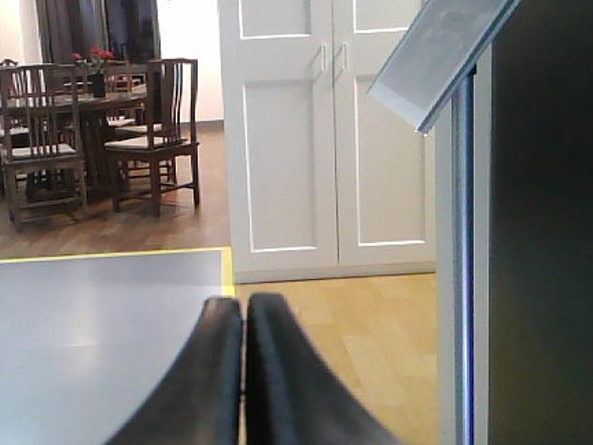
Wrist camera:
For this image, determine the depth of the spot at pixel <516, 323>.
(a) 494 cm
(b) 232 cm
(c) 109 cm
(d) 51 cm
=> c
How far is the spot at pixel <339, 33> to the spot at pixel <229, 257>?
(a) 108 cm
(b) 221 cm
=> a
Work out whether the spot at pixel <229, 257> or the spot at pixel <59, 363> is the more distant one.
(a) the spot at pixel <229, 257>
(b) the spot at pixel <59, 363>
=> a
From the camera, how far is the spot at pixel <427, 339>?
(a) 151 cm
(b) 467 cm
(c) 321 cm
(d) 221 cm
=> d
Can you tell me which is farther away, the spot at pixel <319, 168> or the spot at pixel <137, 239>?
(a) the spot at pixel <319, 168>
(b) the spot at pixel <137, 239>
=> b
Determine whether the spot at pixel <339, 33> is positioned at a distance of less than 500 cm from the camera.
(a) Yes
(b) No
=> a
